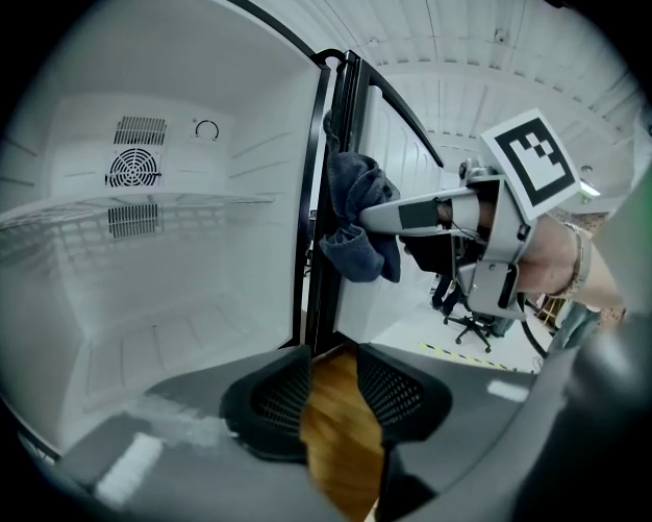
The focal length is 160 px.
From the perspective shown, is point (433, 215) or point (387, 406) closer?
point (387, 406)

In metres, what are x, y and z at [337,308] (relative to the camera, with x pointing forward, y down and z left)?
(0.234, 0.074, -0.018)

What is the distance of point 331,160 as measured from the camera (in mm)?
142

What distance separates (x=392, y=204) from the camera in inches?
4.82

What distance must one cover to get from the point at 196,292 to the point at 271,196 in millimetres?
263

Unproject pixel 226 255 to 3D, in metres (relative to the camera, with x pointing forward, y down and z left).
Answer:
(0.309, -0.012, 0.215)

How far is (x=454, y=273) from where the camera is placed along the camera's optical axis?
141 millimetres

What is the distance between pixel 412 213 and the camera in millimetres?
113

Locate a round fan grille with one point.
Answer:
(130, 167)

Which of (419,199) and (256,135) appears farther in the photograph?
(256,135)

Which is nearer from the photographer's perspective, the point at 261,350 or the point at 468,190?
the point at 468,190

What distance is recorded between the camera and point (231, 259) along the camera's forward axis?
11.70 inches

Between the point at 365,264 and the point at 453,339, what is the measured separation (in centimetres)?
198.9

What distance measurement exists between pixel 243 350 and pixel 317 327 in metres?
0.118

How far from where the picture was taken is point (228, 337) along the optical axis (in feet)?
0.705

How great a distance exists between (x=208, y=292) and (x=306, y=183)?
1.014ft

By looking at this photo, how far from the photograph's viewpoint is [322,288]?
0.203 meters

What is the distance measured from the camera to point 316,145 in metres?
0.173
